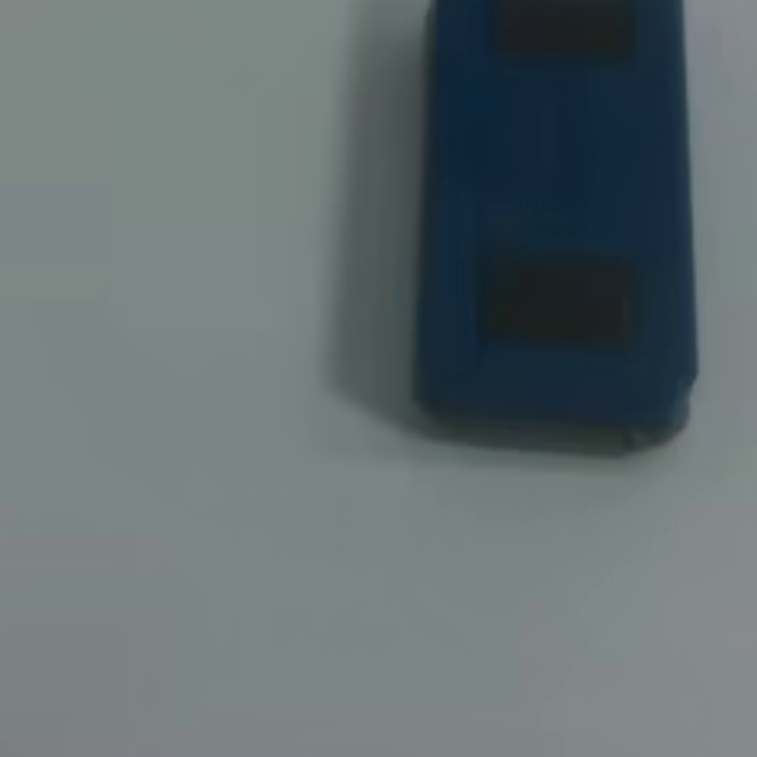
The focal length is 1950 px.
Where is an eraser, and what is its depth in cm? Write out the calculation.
Location: (556, 200)
Endpoints: (423, 192), (692, 203)
Apparent size = √((692 - 423)² + (203 - 192)²) = 269 px
Actual size ≈ 5.2 cm
Depth = focal length × actual size / apparent size = 1950 × 5.2 / 269 = 37.7 cm
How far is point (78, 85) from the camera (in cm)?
42.9
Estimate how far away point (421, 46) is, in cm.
43.4
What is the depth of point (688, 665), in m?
0.37
